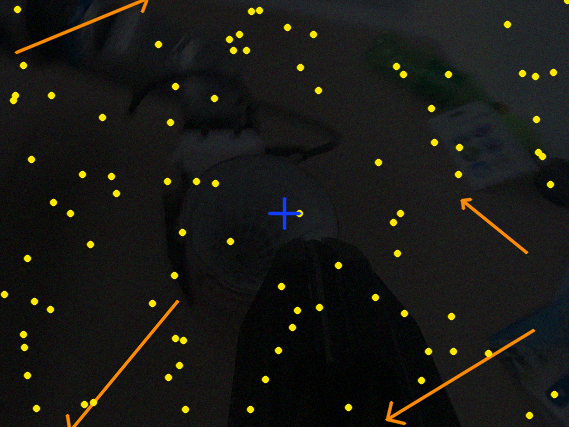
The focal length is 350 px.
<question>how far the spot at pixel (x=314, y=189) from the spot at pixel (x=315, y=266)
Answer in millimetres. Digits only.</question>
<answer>88</answer>
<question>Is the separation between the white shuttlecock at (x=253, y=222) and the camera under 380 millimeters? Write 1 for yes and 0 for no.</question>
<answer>1</answer>
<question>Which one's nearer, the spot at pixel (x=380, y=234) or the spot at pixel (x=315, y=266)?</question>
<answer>spot at pixel (x=315, y=266)</answer>
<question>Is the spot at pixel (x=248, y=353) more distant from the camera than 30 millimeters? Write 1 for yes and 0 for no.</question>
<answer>1</answer>
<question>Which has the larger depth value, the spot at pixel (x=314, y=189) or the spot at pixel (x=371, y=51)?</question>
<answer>spot at pixel (x=371, y=51)</answer>
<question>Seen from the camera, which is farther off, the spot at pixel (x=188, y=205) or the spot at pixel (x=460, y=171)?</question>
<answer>spot at pixel (x=460, y=171)</answer>
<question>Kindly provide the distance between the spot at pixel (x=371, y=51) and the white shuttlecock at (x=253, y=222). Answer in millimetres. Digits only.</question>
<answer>501</answer>
